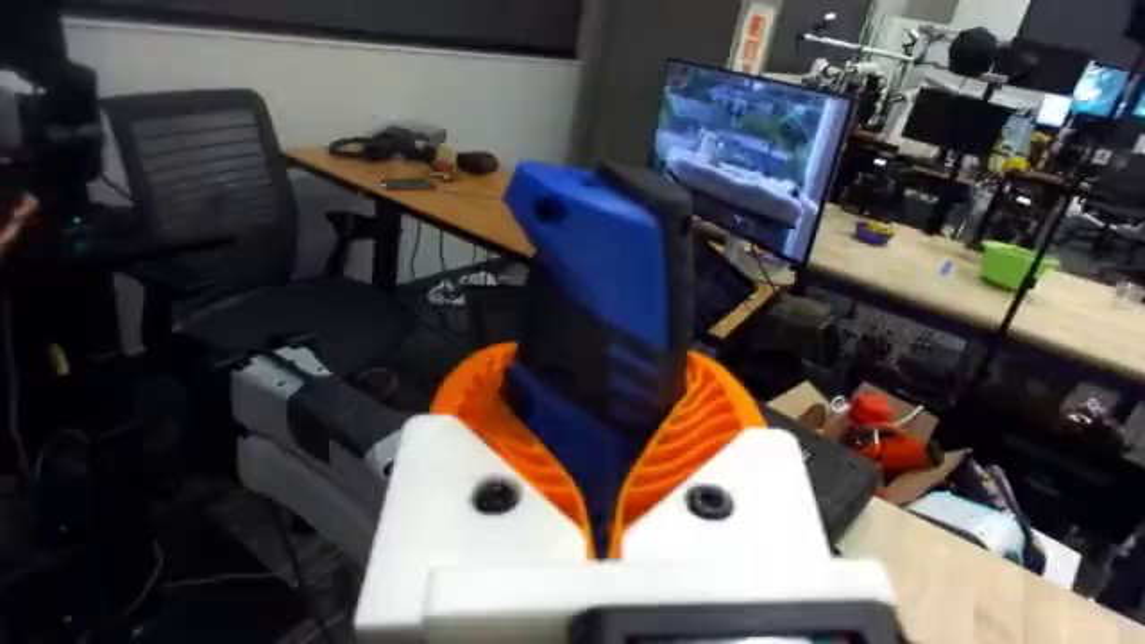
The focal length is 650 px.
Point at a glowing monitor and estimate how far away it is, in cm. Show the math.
Pixel: (752, 151)
Opposite edges: (727, 225), (762, 78)
Size in pixels = sqrt((762 - 727)^2 + (225 - 78)^2) = 151 px
True size: about 31.6 cm
Distance from the camera = focal length * true size / size in pixels = 650 * 31.6 / 151 = 136.0 cm
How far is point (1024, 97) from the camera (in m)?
5.476
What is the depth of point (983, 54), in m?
5.511
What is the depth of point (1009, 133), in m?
4.864
